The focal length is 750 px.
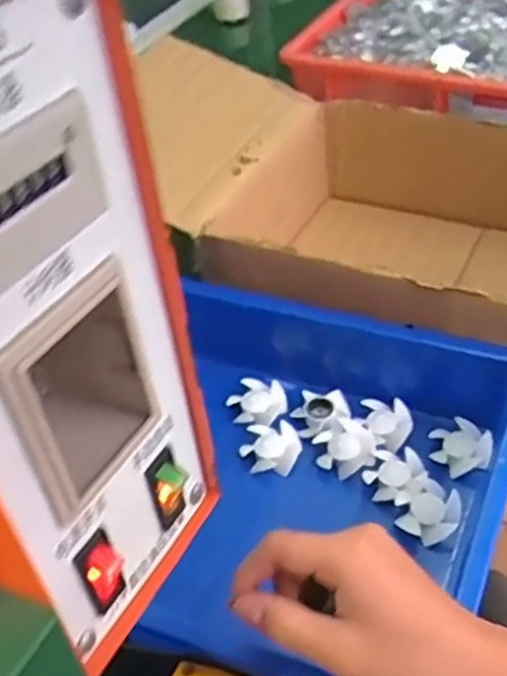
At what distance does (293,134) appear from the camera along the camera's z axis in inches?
31.32

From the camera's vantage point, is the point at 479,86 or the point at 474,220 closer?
the point at 474,220

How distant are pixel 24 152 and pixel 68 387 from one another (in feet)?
0.303

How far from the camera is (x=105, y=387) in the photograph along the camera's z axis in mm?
234

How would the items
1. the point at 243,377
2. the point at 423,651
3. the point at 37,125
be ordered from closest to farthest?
the point at 37,125
the point at 423,651
the point at 243,377

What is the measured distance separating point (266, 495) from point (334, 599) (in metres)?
0.220

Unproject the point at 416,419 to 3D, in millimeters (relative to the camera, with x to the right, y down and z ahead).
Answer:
(131, 66, 591)

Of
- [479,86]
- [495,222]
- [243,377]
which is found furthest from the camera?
[479,86]

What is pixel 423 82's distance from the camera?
924 millimetres

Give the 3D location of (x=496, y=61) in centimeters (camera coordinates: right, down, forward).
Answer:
(28.3, -32.0, 89.0)

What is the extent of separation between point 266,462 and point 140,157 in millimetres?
393

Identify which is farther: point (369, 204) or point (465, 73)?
point (465, 73)

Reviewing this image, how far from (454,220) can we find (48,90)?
2.198 ft

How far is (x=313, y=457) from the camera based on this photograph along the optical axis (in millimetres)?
569

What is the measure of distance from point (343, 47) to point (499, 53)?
0.191 m

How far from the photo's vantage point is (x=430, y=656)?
0.321 meters

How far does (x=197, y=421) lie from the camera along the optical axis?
0.256 meters

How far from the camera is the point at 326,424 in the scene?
23.03 inches

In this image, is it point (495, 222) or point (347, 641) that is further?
point (495, 222)

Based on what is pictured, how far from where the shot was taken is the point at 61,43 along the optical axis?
17.0cm

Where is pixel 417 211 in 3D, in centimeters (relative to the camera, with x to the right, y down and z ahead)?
(17.3, -13.3, 79.9)

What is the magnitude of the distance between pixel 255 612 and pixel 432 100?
743mm

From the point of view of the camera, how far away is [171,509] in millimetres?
251
